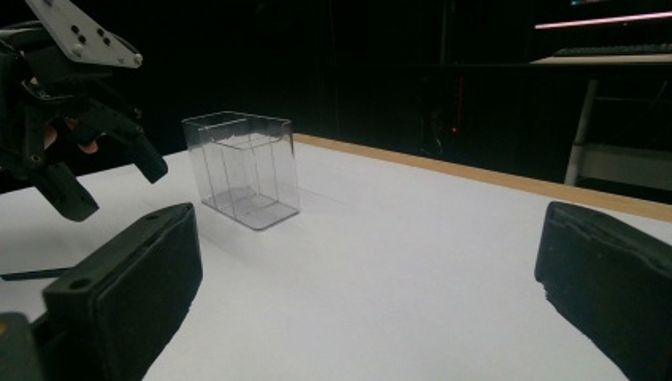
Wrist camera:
Q1. depth of the point at x=56, y=224
A1. About 383 mm.

Q2. depth of the point at x=668, y=129
A2. About 1453 mm.

Q3. depth of the point at x=656, y=218
A3. About 353 mm.

Q4. depth of the point at x=571, y=29
A4. About 1439 mm.

Q5. depth of the point at x=487, y=278
A5. About 261 mm.

Q6. depth of the point at x=121, y=219
A6. About 389 mm.

Q7. From where this photo was taken, how far away is the point at x=73, y=34?
A7. About 244 mm.

Q8. What's the length of the vector from the point at x=73, y=34 to the point at x=121, y=219?
A8. About 213 mm.

